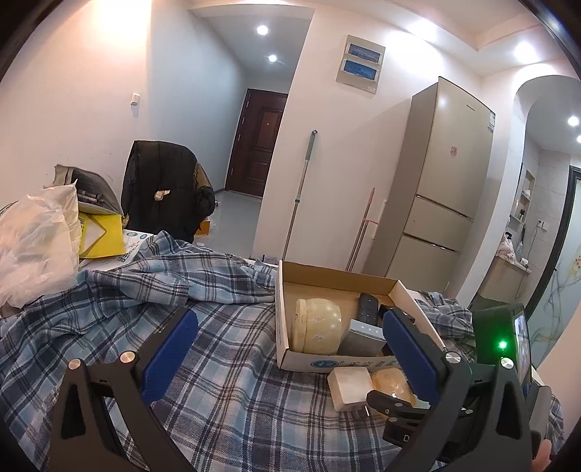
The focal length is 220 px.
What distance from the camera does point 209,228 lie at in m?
2.248

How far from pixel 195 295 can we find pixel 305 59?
72.48 inches

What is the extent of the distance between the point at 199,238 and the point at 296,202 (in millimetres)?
1093

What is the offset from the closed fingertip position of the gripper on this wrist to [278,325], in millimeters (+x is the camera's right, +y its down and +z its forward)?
(-14, 61, 124)

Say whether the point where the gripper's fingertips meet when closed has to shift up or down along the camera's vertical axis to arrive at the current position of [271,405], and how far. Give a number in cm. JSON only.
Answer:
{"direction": "down", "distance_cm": 12.0}

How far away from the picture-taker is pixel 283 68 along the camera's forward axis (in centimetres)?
285.9

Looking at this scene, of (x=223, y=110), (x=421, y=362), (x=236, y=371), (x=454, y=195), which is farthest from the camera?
(x=223, y=110)

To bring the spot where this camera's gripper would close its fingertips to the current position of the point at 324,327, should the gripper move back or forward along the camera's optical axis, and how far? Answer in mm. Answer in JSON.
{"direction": "forward", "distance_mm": 81}

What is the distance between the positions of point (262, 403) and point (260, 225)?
1.659 meters

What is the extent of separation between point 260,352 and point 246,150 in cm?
435.0

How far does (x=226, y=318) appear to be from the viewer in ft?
0.917

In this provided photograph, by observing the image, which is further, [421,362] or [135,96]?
[135,96]

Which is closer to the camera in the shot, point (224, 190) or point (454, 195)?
point (454, 195)

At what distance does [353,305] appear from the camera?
0.362 meters

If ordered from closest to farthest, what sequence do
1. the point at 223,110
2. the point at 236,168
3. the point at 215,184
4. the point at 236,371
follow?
1. the point at 236,371
2. the point at 223,110
3. the point at 215,184
4. the point at 236,168

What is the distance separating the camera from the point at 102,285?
193 mm

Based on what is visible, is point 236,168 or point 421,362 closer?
point 421,362

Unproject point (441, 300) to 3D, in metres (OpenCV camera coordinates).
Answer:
(0.358, 0.132, 0.432)

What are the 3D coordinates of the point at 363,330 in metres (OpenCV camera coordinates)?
(0.078, 0.092, 0.218)

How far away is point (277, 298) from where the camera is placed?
296 millimetres

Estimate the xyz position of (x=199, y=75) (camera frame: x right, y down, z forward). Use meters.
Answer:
(-1.094, -2.053, 1.953)

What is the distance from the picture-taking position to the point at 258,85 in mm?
3528

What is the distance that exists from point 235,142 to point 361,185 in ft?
10.768

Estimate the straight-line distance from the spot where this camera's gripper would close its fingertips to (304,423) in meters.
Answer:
0.140

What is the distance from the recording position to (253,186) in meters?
4.239

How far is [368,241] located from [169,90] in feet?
7.879

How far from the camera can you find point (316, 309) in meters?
0.223
